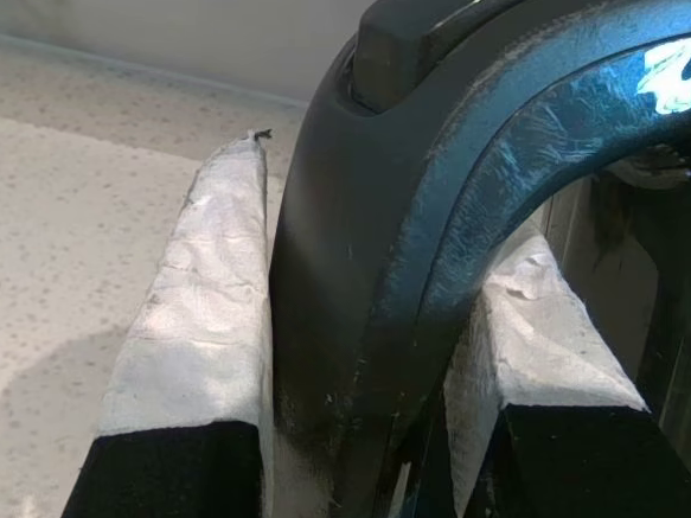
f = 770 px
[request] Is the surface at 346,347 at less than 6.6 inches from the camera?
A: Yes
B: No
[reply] A
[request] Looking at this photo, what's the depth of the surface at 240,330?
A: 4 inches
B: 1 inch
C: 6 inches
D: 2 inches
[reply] A
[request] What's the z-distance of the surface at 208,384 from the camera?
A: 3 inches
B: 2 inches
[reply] A
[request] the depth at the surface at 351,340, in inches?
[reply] 4 inches.
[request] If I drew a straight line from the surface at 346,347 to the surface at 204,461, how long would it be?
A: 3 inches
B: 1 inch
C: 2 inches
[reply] B
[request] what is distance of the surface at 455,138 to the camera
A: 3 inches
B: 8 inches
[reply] A
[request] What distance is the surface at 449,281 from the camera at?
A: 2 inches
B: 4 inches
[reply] B
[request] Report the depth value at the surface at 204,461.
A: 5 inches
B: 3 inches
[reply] B
